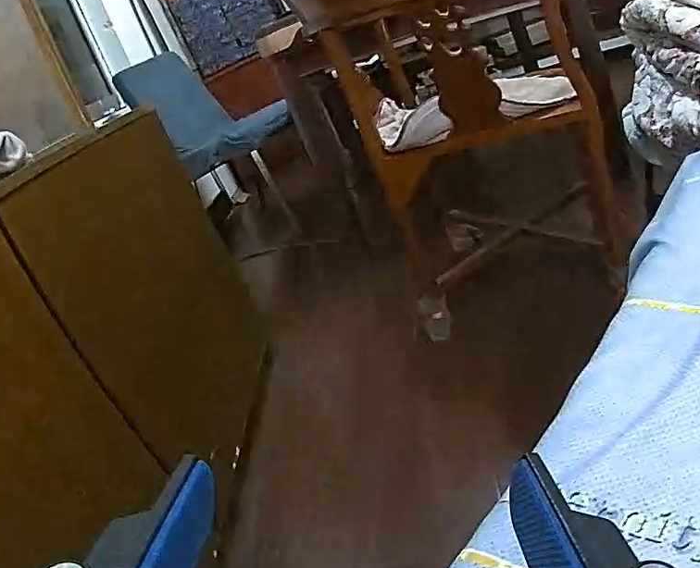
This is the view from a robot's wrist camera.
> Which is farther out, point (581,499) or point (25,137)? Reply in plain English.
Of point (581,499) and point (25,137), the one sitting further away is point (25,137).
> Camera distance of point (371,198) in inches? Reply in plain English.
The depth at point (371,198) is 85.0 inches.
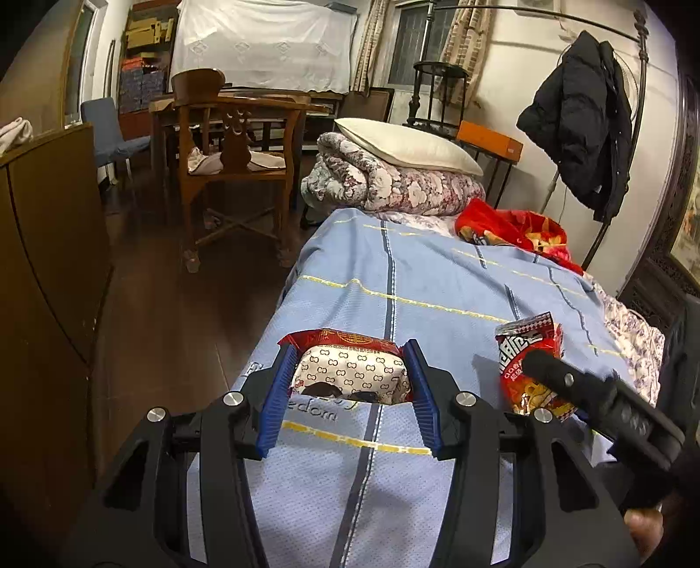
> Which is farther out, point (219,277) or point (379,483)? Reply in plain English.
Of point (219,277) and point (379,483), the one sitting further away is point (219,277).
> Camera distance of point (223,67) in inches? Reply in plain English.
The depth at point (223,67) is 72.3 inches.
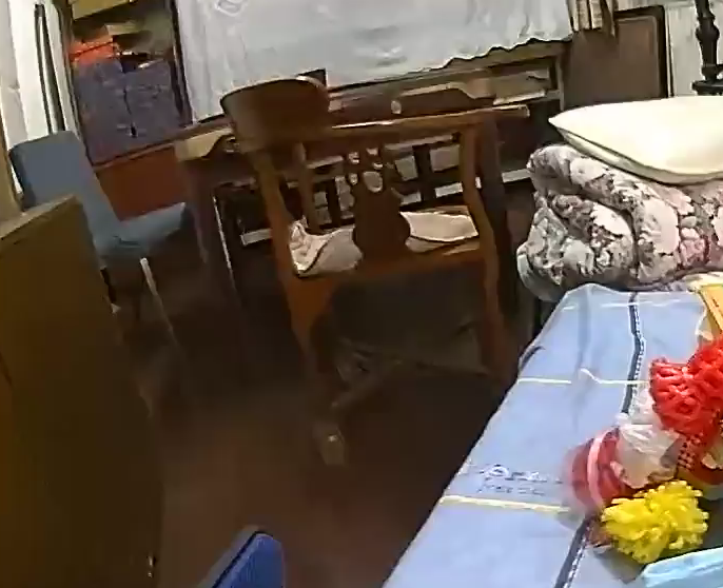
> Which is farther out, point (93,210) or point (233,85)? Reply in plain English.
Of point (93,210) and point (233,85), the one sitting further away is point (233,85).
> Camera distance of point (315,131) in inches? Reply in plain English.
The depth at point (315,131) is 45.5 inches.
